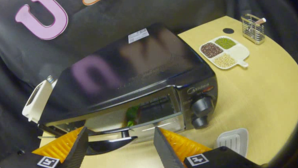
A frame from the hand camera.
Question: which is deeper the oven near <135, 89> or the divided dish near <224, 51>
Answer: the divided dish

Question: which is deeper pixel <44, 23> or pixel <146, 94>
Answer: pixel <44, 23>

Question: which is deeper pixel <44, 111> or pixel <175, 163>
Answer: pixel <44, 111>

Question: which is deeper pixel <215, 116> or pixel <172, 18>
Answer: pixel <172, 18>

Question: Pixel <192, 72> is how far from the camera in centimeters?
Answer: around 14.4 centimetres

